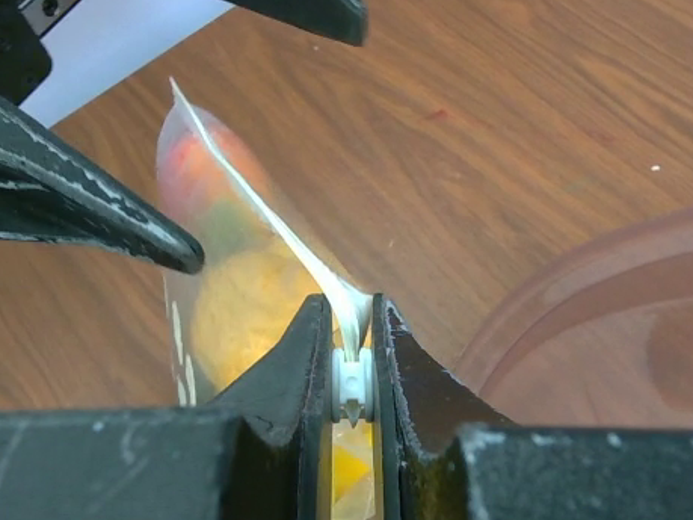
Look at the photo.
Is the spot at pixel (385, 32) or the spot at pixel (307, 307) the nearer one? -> the spot at pixel (307, 307)
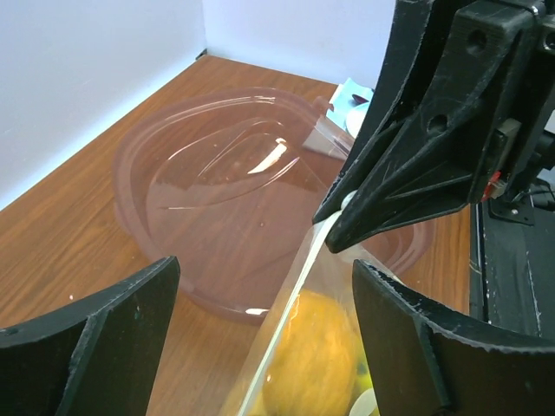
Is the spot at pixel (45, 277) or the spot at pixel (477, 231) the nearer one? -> the spot at pixel (45, 277)
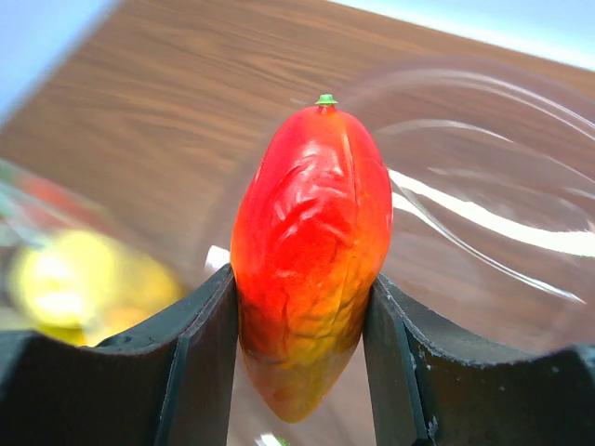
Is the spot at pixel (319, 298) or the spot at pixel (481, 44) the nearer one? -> the spot at pixel (319, 298)
